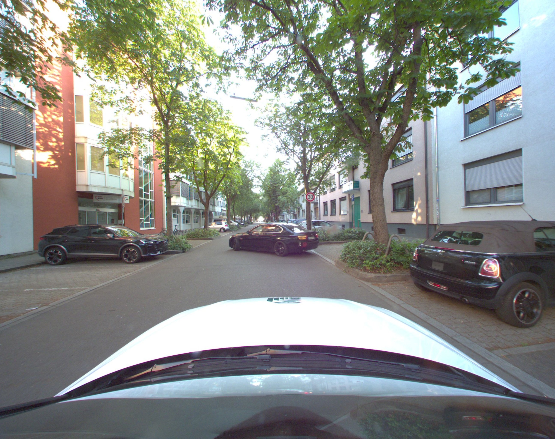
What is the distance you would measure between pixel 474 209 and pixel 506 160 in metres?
2.11

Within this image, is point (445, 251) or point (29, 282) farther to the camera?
point (29, 282)

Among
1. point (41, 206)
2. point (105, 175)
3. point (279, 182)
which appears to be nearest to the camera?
point (41, 206)

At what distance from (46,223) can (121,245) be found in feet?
21.0

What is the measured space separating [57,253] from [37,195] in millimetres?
4734

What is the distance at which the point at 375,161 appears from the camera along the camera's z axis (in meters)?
5.79

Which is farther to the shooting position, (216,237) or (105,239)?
(216,237)

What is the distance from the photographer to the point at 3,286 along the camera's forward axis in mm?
5288

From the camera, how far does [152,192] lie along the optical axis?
2138 cm

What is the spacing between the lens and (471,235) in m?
3.40

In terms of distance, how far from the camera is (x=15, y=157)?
319 inches

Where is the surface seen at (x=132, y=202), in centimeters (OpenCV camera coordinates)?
(-1276, -132, 1778)

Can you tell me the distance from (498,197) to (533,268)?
7.35m

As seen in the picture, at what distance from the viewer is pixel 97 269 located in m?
7.14

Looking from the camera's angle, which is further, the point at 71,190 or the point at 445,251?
the point at 71,190

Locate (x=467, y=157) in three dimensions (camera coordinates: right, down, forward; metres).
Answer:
(8.15, -2.61, 9.10)

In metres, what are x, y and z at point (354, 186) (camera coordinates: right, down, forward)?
(6.66, -2.86, 19.07)

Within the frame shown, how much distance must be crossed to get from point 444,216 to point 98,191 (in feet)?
64.7

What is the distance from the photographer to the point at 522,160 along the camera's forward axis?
7186 millimetres

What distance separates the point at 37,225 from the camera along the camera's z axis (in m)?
10.2

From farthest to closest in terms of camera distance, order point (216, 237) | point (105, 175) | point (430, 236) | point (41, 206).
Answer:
point (216, 237)
point (105, 175)
point (41, 206)
point (430, 236)

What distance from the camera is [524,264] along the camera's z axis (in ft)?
9.63

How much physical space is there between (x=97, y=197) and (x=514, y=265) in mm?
18887
